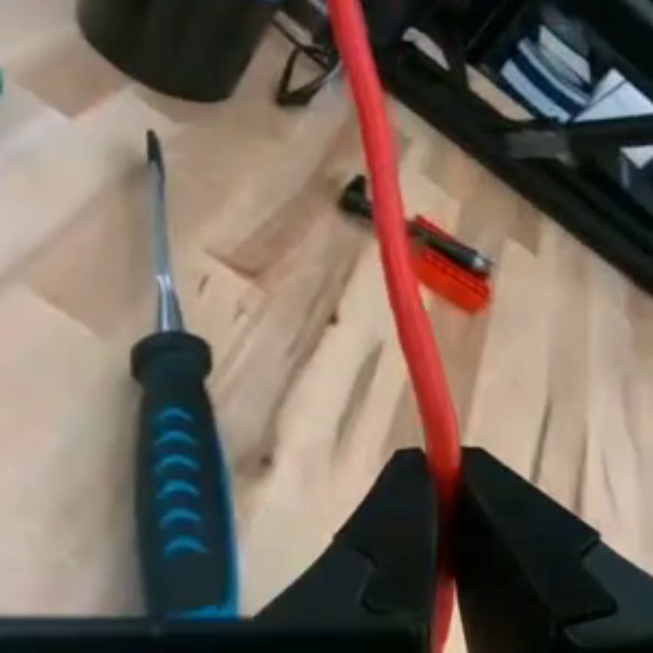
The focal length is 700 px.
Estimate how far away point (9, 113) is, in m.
0.34
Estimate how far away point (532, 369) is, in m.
0.46
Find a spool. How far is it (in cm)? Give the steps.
Position in the image: (170, 16)
Opposite edges: (83, 32), (263, 32)
Size in pixels = 263 − 83 = 180 px
True size ≈ 10.4 cm
Depth = focal length × true size / size in pixels = 700 × 10.4 / 180 = 40.4 cm
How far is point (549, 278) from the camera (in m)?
0.55
